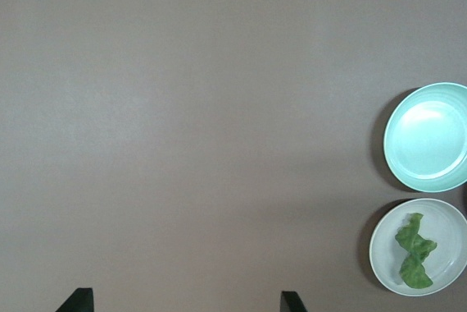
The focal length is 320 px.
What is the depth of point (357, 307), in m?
0.654
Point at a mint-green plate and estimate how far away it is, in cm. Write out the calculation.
Pixel: (426, 131)
Endpoints: (425, 86), (425, 191)
Span in the image = 191 − 86 = 105 px
Actual span ≈ 19.2 cm
Depth = focal length × actual span ÷ span in the image = 320 × 19.2 ÷ 105 = 58.5 cm
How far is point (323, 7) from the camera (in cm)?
56.1
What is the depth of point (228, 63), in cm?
57.6
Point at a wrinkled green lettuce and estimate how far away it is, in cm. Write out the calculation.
Pixel: (419, 246)
Endpoints: (413, 214), (421, 288)
Span in the image = √((421 − 413)² + (288 − 214)²) = 74 px
Actual span ≈ 14.3 cm
Depth = focal length × actual span ÷ span in the image = 320 × 14.3 ÷ 74 = 61.8 cm
